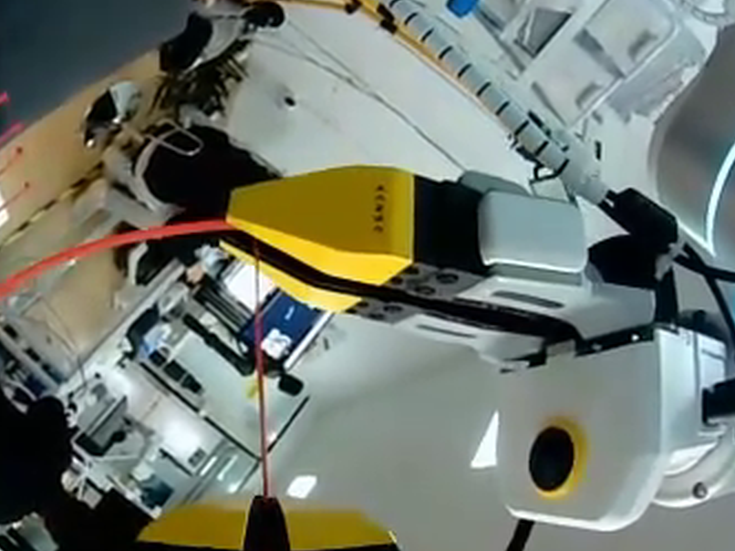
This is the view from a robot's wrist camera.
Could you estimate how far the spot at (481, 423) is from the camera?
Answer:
The depth is 2.85 metres.
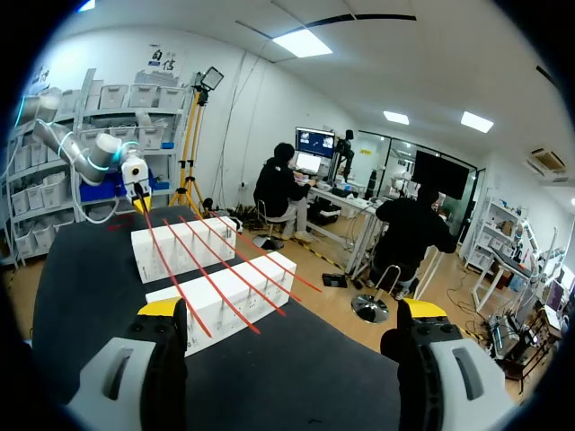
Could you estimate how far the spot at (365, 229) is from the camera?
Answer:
The depth is 1.77 metres.
